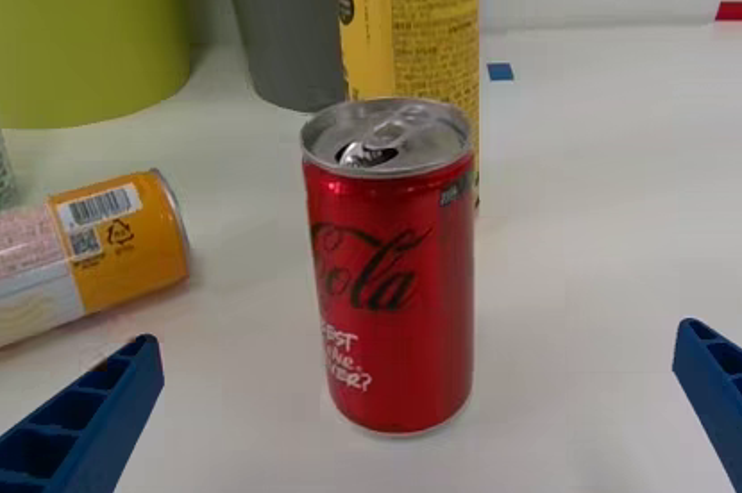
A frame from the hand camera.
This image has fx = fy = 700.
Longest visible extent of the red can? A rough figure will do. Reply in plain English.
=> Somewhere around 0.11 m.
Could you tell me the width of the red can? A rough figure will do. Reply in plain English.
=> Somewhere near 0.05 m.
